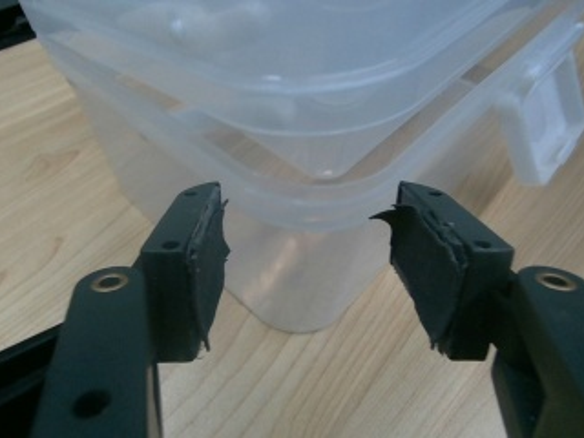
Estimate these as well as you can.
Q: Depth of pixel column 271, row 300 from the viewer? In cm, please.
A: approx. 18.1 centimeters
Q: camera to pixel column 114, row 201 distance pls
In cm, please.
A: approx. 24.5 centimeters
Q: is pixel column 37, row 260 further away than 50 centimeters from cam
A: no
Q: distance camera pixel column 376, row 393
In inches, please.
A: approx. 7.0 inches
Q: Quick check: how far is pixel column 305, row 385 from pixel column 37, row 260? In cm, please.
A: approx. 16.1 centimeters
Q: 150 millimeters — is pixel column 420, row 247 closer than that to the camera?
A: yes
